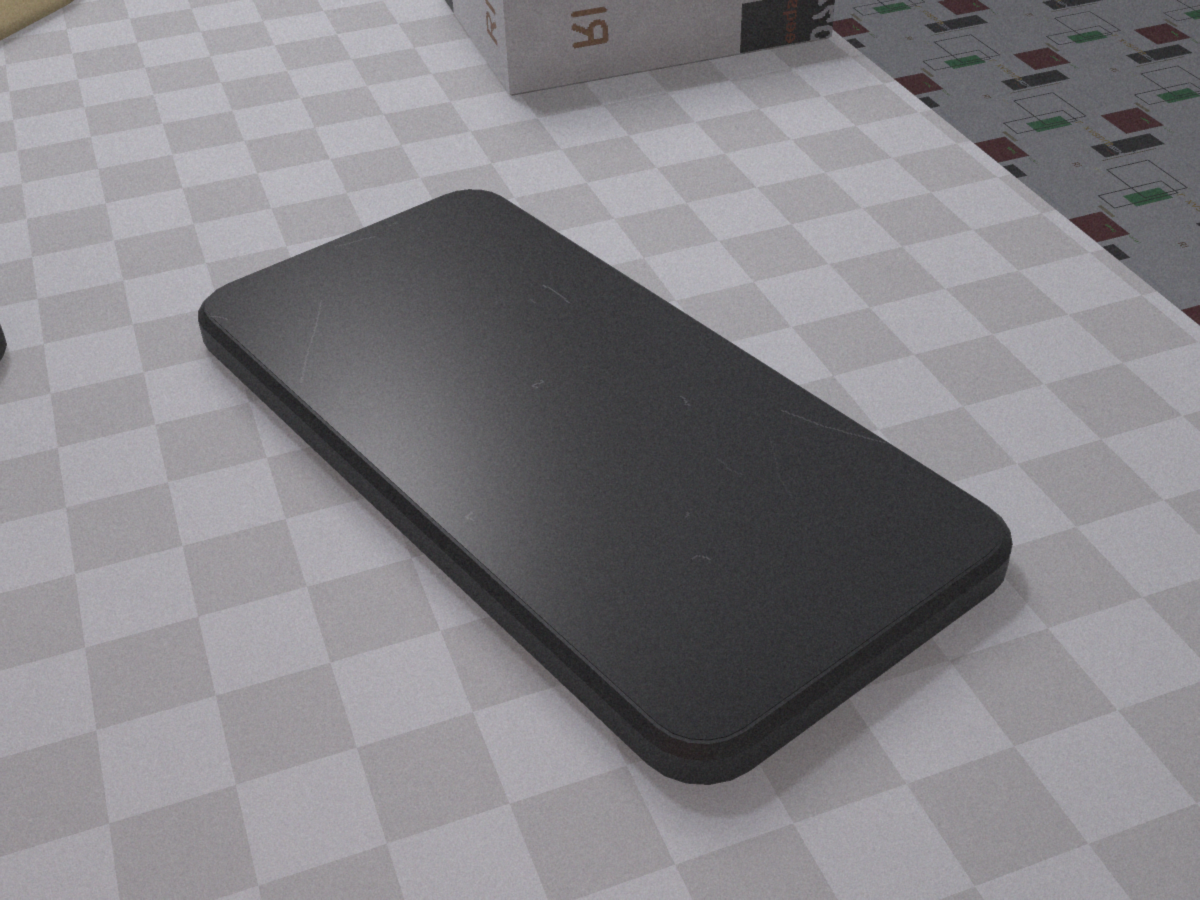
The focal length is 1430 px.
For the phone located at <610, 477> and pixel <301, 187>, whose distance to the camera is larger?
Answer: pixel <301, 187>
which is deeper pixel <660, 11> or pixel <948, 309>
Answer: pixel <660, 11>
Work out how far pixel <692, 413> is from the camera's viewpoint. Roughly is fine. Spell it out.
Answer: nine inches
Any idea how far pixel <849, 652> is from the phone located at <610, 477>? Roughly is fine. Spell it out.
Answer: two inches
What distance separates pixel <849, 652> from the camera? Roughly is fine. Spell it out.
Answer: eight inches
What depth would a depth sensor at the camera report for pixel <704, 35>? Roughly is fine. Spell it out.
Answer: fourteen inches
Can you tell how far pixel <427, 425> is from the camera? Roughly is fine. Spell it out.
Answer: nine inches
